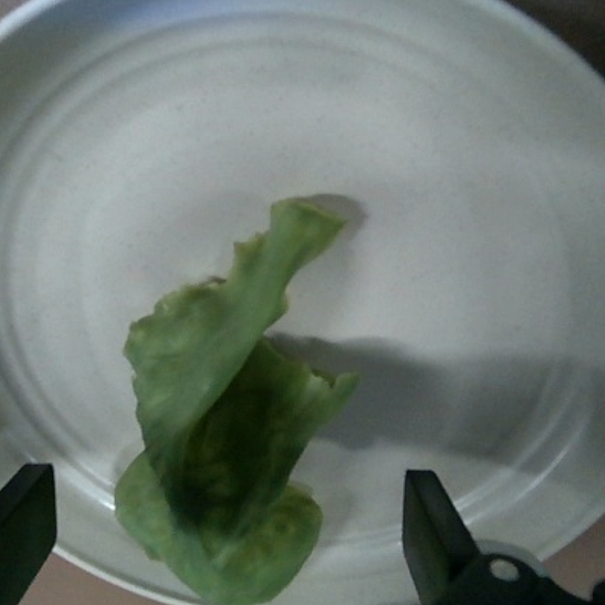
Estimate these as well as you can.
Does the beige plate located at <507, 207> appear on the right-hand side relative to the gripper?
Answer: Yes.
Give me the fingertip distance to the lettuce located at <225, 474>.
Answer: 23 mm.
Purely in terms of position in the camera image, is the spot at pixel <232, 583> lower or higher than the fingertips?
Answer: Lower.
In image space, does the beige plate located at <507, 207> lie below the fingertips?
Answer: No.
